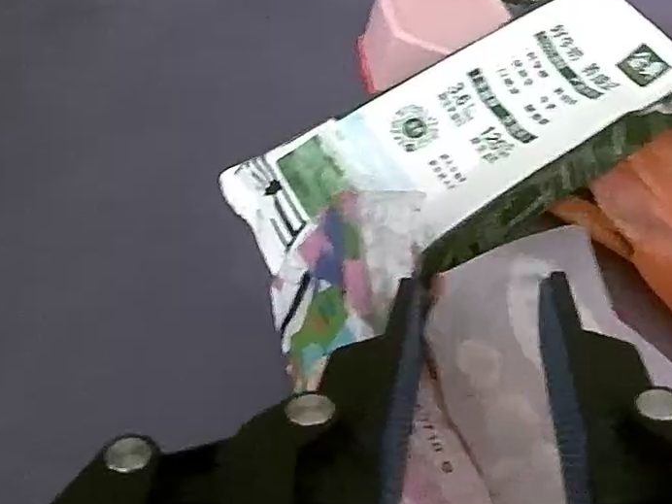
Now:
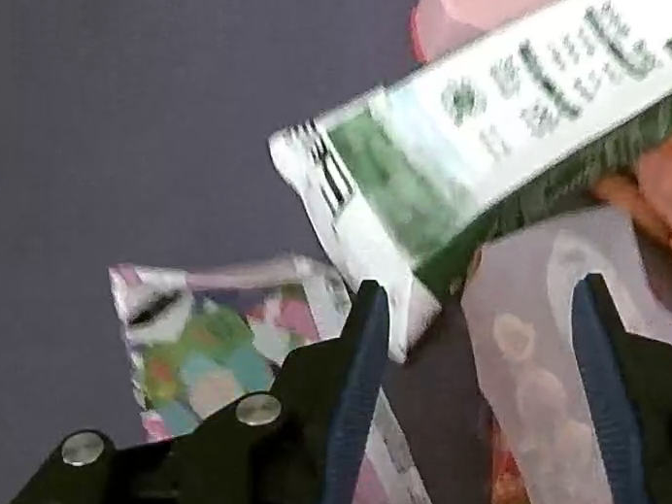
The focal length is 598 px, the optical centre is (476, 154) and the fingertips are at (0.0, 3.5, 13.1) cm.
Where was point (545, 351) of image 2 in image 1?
[511, 375]
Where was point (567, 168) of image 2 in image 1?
[522, 192]
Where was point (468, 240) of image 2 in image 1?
[424, 270]
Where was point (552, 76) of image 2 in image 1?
[504, 101]
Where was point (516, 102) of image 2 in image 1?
[468, 129]
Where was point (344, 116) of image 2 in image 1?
[293, 147]
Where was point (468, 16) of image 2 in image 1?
[417, 42]
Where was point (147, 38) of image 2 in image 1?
[93, 71]
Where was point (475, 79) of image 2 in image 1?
[425, 106]
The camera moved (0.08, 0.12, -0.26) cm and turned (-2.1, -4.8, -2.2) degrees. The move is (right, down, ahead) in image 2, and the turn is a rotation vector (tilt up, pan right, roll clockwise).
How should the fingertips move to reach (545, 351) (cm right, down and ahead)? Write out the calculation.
Match in image 1: (511, 375)
Lens distortion: small
Without the rotation = (511, 375) rotated by (2.1, 4.8, 2.2) degrees = (553, 354)
Disparity in x = 553 − 545 = 8 px, too small to triangulate
Estimated depth ≈ 14.2 cm
Right of the camera ≈ 1.7 cm
Down from the camera ≈ 4.9 cm
From the fingertips = (right, down, depth) − fingertips = (1.7, 4.9, 14.2) − (0.0, 3.5, 13.1) = (1.7, 1.4, 1.1) cm
Is that point where the fingertips would close? maybe
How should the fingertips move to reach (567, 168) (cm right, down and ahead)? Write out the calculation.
Match in image 1: (522, 192)
Lens distortion: small
Without the rotation = (522, 192) rotated by (2.1, 4.8, 2.2) degrees = (572, 173)
Disparity in x = 572 − 567 = 5 px, too small to triangulate
Estimated depth ≈ 18.1 cm
Right of the camera = (x − centre x) × depth ÷ focal length = (567 − 476) × 18.1 ÷ 598 = 2.8 cm
Down from the camera = (y − centre y) × depth ÷ focal length = (168 − 154) × 18.1 ÷ 598 = 0.4 cm
From the fingertips = (right, down, depth) − fingertips = (2.8, 0.4, 18.1) − (0.0, 3.5, 13.1) = (2.8, -3.1, 5.0) cm
Is that point where the fingertips would close? no
